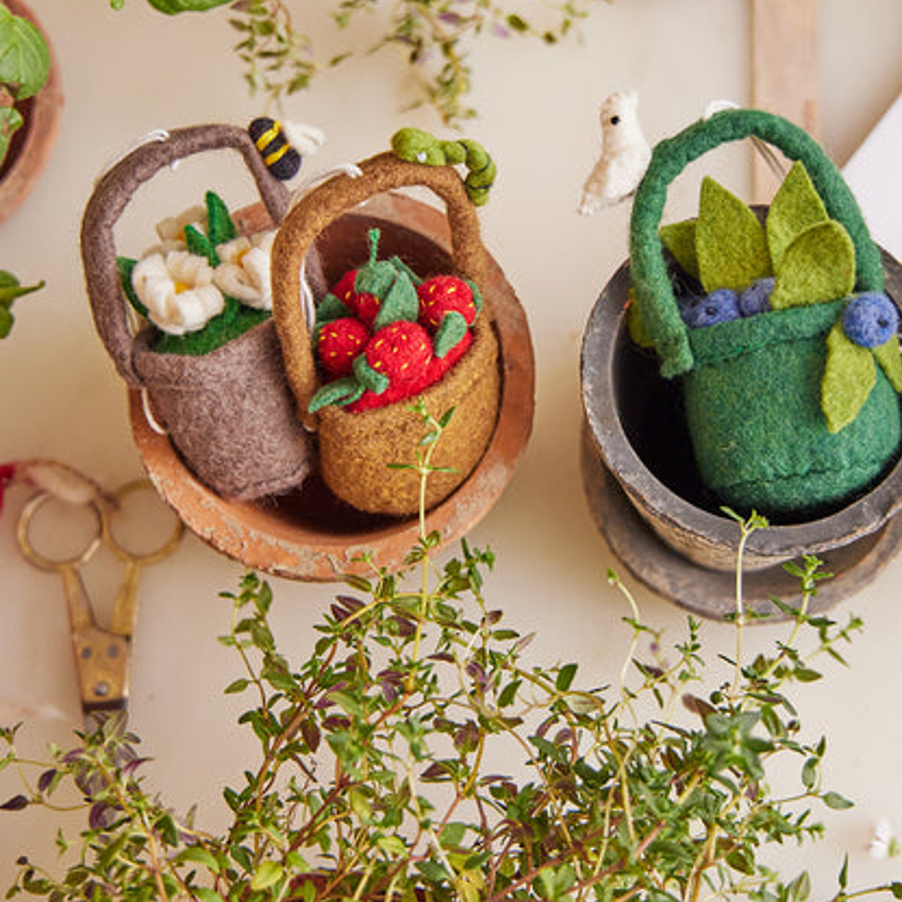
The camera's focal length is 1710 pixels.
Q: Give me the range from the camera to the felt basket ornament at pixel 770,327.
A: about 452 mm
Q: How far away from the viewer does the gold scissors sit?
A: about 553 mm
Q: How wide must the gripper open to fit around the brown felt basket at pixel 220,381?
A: about 58 mm
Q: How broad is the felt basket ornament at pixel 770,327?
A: about 63 mm
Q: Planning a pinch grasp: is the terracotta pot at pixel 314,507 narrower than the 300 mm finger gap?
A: yes
